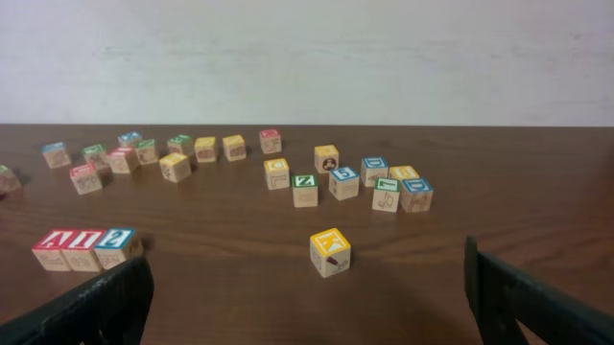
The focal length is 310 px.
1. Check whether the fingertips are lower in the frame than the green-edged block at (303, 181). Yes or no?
Yes.
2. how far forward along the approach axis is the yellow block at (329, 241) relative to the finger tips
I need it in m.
Approx. 0.174 m.
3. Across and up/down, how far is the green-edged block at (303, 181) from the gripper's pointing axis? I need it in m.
Left 0.002 m, then down 0.103 m.
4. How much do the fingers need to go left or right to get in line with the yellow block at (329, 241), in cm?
Right 2.4 cm.
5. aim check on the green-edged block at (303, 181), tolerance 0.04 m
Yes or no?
No.
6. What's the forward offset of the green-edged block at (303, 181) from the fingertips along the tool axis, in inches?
Approx. 10.9 in.
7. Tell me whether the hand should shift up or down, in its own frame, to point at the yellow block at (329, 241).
Down.
